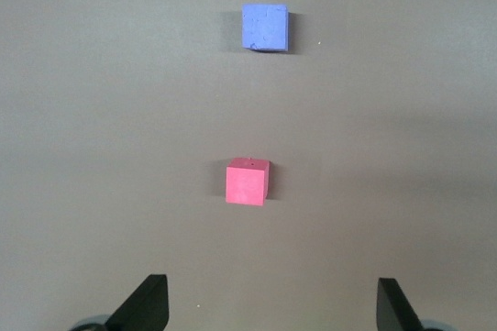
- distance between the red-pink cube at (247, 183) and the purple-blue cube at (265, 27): 23 centimeters
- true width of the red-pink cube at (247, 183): 7 centimeters
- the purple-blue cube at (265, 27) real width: 6 centimeters
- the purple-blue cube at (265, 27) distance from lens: 50 centimeters
